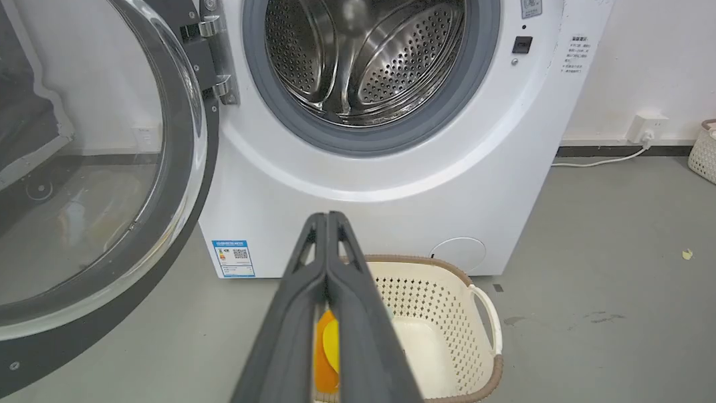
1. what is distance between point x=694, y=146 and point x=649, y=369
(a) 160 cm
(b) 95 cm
b
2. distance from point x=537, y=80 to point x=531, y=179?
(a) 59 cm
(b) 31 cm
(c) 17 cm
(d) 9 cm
c
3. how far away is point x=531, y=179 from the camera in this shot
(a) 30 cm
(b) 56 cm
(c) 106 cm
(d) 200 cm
b
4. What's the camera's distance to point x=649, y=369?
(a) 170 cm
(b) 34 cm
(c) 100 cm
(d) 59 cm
d
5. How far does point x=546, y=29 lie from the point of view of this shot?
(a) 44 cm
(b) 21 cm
a
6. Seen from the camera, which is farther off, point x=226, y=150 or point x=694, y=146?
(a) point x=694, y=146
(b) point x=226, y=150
a
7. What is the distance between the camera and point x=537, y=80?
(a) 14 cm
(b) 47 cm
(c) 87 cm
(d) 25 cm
b
